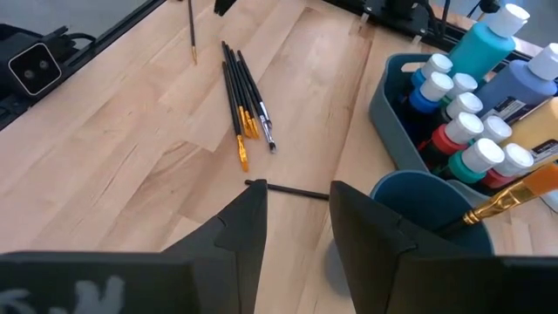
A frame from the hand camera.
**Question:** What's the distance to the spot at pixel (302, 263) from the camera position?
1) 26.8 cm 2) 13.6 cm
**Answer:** 1

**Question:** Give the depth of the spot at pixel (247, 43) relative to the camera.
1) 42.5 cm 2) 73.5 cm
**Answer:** 1

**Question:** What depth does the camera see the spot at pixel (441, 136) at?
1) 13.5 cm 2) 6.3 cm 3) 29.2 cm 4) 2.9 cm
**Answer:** 3

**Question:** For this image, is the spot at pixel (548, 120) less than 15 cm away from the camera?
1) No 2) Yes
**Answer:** 1

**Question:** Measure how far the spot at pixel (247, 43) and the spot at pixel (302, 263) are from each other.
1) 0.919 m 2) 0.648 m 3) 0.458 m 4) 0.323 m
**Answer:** 4

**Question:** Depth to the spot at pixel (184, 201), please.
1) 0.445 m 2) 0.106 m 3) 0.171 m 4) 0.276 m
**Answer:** 4

